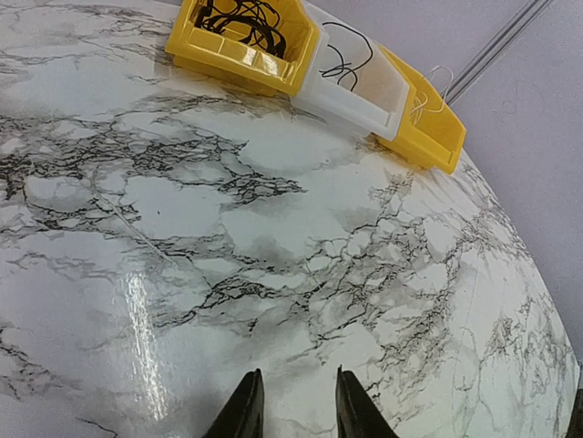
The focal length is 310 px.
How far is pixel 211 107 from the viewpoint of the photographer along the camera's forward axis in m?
0.227

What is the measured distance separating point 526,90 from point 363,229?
657 mm

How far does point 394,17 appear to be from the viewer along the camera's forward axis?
1.897 feet

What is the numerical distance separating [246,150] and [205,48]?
9.3 cm

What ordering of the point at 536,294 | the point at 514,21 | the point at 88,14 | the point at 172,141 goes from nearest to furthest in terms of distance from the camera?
the point at 172,141 < the point at 88,14 < the point at 536,294 < the point at 514,21

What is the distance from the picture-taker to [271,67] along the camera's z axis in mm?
238

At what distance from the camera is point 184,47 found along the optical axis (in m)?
0.204

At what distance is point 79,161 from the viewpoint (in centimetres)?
14.0

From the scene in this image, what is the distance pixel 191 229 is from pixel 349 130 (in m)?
0.232

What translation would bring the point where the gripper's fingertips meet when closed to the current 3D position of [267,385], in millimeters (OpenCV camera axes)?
(-15, 22, 38)

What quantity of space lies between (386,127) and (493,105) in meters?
0.533

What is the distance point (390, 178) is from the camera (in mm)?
315

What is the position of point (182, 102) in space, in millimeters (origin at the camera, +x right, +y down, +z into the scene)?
(-88, -94, 213)

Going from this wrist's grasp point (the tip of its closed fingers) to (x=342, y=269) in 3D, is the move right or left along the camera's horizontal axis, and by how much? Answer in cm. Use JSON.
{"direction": "right", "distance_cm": 2.9}

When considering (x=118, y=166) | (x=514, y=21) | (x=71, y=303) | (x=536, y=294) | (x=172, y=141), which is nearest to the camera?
(x=71, y=303)

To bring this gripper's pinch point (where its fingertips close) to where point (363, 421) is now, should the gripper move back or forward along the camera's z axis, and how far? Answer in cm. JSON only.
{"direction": "back", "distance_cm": 3.1}

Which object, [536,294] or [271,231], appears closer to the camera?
[271,231]

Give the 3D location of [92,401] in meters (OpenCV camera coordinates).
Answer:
(-0.080, 0.069, 0.088)

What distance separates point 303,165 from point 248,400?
196 millimetres

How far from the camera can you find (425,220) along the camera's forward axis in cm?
30.7

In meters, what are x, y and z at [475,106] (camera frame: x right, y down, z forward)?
(0.453, -0.300, 0.651)

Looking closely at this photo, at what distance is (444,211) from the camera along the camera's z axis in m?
0.353

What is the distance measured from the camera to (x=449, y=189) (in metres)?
0.408

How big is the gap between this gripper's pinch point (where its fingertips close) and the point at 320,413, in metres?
0.060

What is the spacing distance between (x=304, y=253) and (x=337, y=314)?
0.043m

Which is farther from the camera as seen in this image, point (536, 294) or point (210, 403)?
point (536, 294)

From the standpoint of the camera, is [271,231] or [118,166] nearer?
[118,166]
